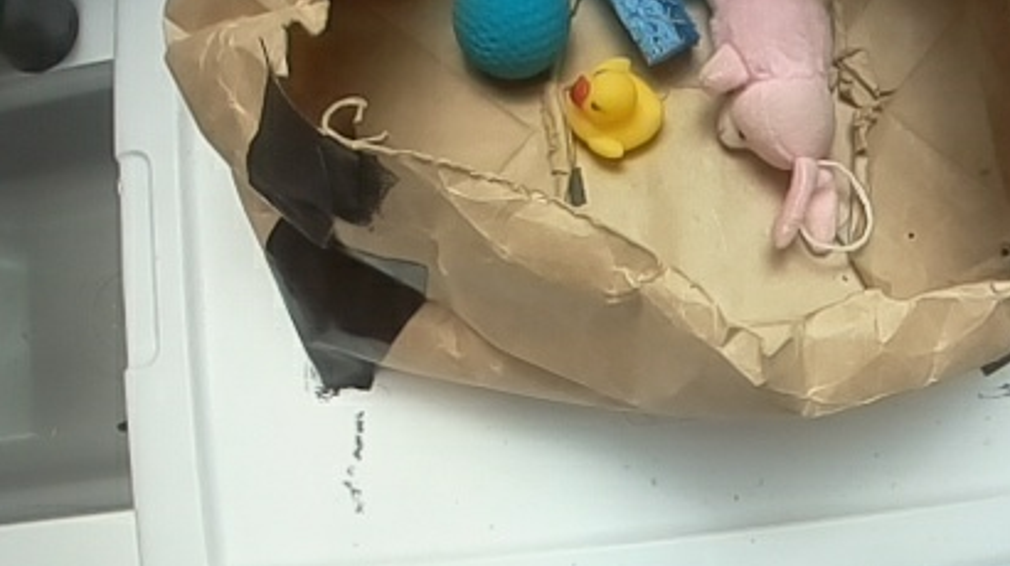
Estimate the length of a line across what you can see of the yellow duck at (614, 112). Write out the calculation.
Real span ~ 3.0 cm
Edge pixels: (589, 74), (637, 146)
Span in pixels = sqrt((637 - 589)**2 + (146 - 74)**2) = 87 px
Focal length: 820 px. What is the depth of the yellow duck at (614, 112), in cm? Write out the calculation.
Distance = focal length * real span / span in pixels = 820 * 3.0 / 87 = 28.3 cm
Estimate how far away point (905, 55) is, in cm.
30.1
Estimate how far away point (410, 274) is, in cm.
20.7
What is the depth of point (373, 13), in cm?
30.3
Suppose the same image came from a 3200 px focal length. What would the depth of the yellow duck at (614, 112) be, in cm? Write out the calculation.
Distance = focal length * real span / span in pixels = 3200 * 3.0 / 87 = 110.3 cm
